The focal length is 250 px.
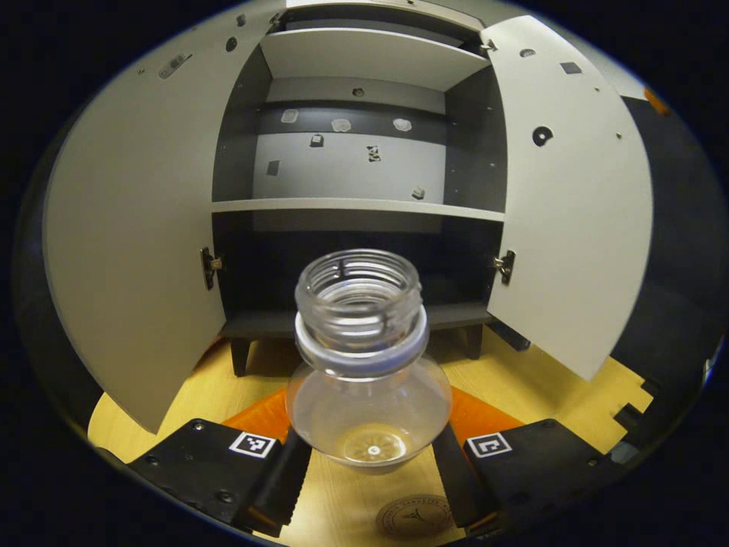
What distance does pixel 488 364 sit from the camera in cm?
41.7

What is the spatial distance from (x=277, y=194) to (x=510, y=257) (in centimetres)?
51.3

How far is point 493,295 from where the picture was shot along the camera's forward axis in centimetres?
37.4

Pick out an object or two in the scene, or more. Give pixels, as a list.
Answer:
- bottle (364,365)
- coaster (416,516)

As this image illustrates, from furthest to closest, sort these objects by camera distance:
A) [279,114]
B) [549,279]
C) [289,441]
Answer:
[279,114]
[549,279]
[289,441]

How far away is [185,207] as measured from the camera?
202mm

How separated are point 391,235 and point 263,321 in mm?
369

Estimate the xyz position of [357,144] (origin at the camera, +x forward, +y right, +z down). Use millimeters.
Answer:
(516, -20, -356)

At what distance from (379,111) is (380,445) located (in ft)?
2.262

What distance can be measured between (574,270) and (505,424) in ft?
0.842

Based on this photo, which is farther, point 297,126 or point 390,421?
point 297,126

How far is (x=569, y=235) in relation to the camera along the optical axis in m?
0.221

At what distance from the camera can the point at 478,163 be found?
1.391 ft

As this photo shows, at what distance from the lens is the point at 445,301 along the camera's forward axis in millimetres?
429

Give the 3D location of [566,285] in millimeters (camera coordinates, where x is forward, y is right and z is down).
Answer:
(230, 255, 15)

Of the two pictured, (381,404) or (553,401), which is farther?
(553,401)

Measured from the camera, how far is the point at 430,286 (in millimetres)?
496

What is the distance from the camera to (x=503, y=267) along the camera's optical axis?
0.348 m
